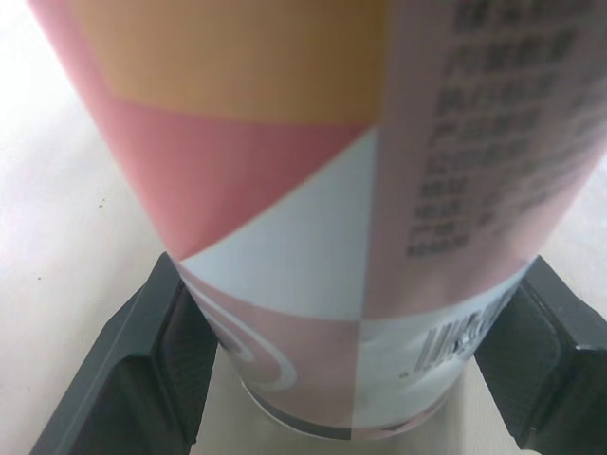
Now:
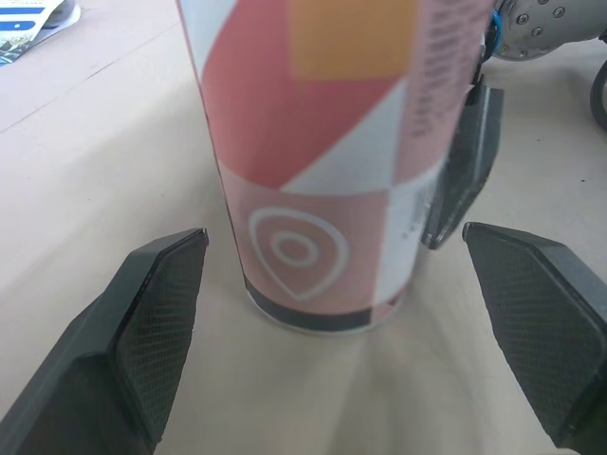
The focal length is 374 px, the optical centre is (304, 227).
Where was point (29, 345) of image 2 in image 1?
out of view
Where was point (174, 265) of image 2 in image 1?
on the gripper
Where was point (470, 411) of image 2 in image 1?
out of view
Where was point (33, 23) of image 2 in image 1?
out of view
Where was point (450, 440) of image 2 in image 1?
out of view
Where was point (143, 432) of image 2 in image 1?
on the gripper
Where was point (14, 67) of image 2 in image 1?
out of view
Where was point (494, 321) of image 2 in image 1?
on the gripper
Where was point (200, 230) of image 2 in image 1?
moved
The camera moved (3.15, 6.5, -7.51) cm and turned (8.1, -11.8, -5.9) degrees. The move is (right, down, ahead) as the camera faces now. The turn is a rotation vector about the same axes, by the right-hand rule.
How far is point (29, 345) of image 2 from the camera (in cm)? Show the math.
Same point in image 1: out of view, so can't triangulate
Depth ~ 11.6 cm
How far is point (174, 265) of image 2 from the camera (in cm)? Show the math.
Same point in image 1: it moves with the camera, so can't triangulate
Depth ~ 7.9 cm
